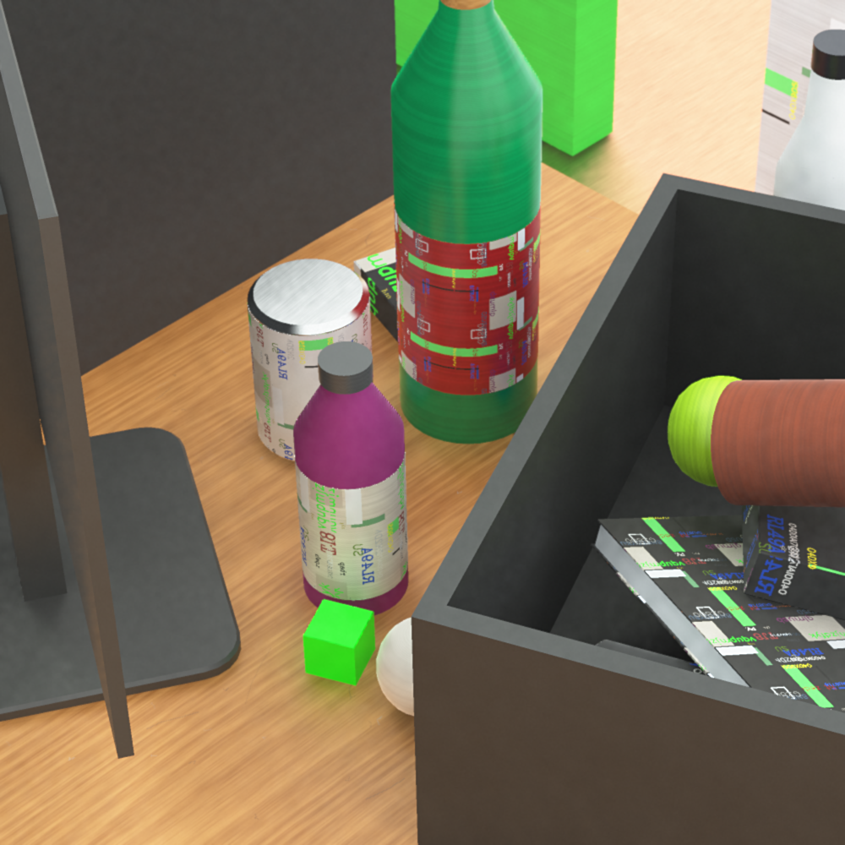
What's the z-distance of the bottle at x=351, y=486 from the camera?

Its depth is about 1.33 metres.

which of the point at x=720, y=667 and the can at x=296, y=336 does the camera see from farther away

It would be the can at x=296, y=336.

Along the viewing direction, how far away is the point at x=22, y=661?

1.36 metres.

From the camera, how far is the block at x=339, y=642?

It's about 1.34 metres away.

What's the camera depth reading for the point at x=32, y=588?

Maybe 1.39 metres.

